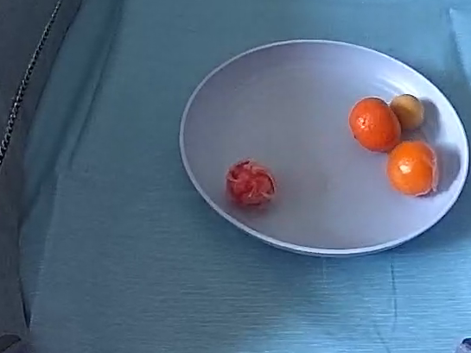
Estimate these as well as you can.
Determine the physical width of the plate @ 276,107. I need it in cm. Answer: Something like 19.5 centimeters.
